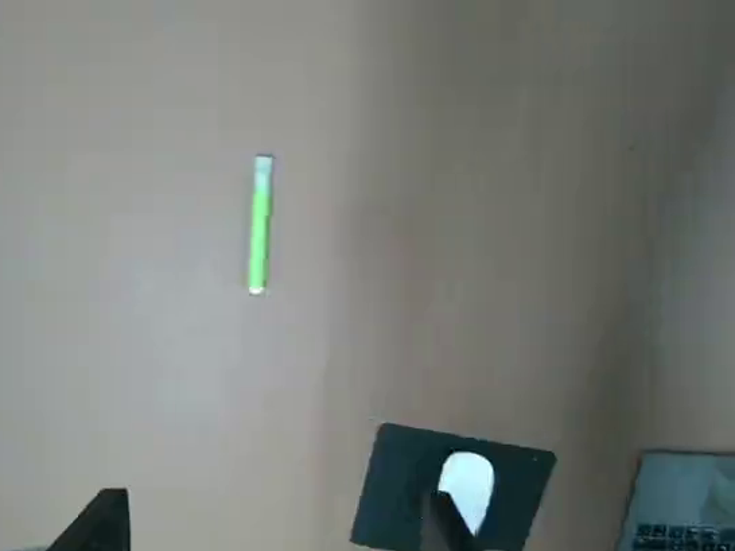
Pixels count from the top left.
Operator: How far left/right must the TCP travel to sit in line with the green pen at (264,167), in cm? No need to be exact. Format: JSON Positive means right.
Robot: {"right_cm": -4}
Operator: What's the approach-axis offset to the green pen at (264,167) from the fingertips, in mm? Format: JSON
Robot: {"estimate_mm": 371}
